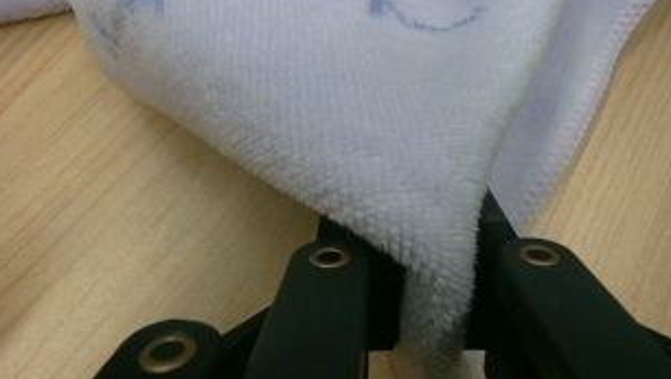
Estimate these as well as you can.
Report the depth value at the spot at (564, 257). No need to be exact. 3 inches or so.
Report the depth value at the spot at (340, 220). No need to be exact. 3 inches or so.
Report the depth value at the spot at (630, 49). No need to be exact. 5 inches or so.
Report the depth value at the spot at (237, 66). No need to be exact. 3 inches or so.
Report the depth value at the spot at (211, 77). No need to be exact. 3 inches or so.
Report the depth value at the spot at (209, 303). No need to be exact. 4 inches or so.
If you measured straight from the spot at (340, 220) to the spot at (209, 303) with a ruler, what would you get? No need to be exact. 2 inches or so.
